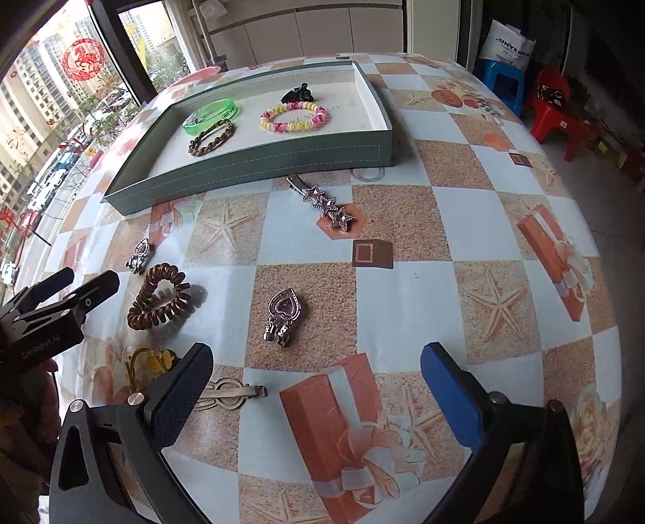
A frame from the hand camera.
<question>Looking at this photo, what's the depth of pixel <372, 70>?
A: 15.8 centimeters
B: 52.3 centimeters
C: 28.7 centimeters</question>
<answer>C</answer>
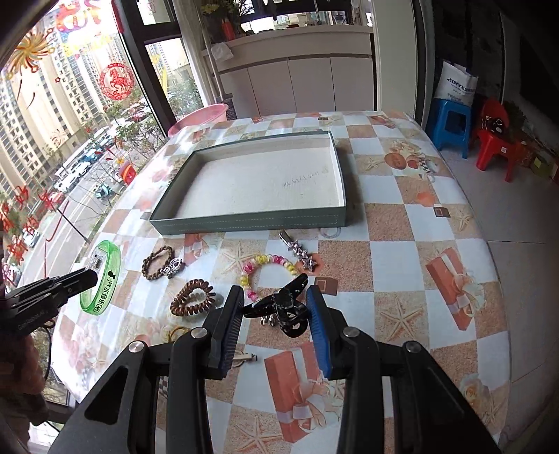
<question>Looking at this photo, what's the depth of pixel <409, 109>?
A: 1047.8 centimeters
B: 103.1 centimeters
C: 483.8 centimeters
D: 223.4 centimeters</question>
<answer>B</answer>
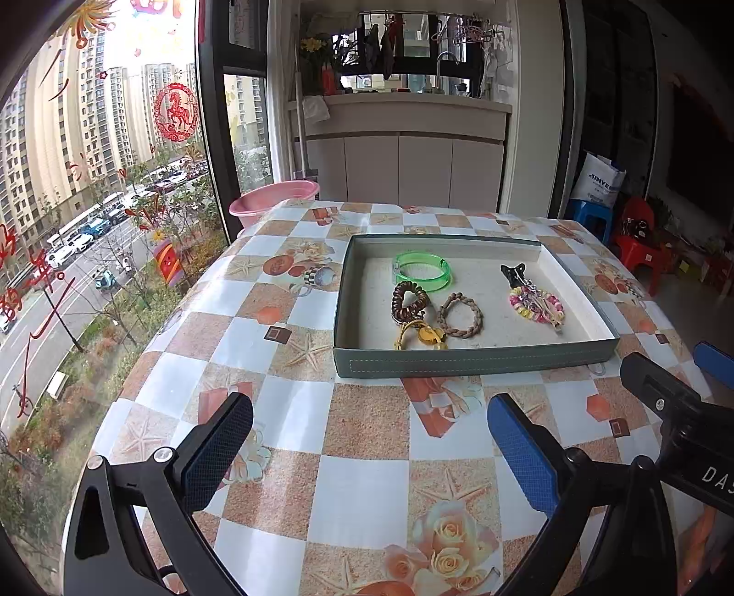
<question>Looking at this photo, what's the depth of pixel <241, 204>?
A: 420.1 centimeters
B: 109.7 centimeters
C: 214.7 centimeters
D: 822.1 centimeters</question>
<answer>B</answer>
